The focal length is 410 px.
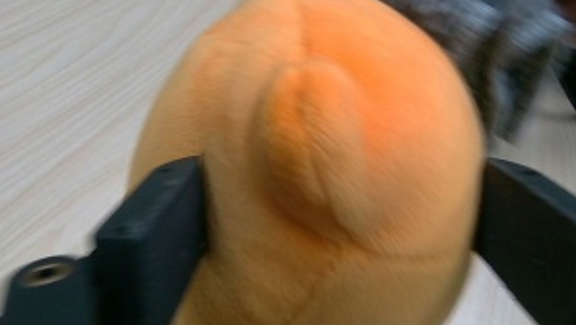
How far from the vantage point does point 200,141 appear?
0.091 m

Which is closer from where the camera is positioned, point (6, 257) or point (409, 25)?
point (409, 25)

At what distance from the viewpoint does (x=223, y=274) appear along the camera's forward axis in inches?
3.40

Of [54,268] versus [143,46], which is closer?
[54,268]

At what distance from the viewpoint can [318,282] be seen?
0.259 ft

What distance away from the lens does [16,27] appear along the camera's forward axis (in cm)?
31.6

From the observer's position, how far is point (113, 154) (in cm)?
23.7

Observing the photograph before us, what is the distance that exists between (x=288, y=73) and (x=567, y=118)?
1.031 feet

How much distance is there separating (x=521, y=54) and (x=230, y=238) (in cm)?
9.8

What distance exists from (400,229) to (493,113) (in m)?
0.070

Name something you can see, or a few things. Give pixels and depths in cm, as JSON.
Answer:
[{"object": "orange plush", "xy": [320, 175], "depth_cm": 7.4}]

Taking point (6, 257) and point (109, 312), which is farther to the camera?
point (6, 257)

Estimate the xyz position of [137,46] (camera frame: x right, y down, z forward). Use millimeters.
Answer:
(-113, -88, 315)

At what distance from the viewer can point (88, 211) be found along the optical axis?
0.209 metres

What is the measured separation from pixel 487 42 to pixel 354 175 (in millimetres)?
73

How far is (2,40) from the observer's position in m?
0.302

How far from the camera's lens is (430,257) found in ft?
0.267

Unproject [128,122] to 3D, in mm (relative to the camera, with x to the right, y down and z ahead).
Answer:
(-98, -25, 257)
